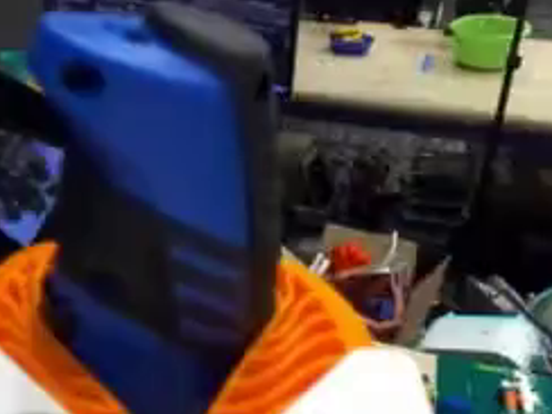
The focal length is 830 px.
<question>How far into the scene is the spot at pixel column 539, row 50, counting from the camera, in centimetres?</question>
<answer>roughly 277.1 centimetres</answer>
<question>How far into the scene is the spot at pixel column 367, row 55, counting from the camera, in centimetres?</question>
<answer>roughly 259.1 centimetres</answer>
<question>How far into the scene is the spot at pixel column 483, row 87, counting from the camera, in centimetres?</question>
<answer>roughly 237.2 centimetres</answer>
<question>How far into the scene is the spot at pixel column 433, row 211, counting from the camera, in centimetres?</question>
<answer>roughly 287.6 centimetres</answer>
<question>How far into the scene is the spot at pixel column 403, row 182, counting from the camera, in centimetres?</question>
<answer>roughly 305.9 centimetres</answer>
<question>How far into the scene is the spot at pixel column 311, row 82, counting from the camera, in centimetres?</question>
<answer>roughly 226.0 centimetres</answer>
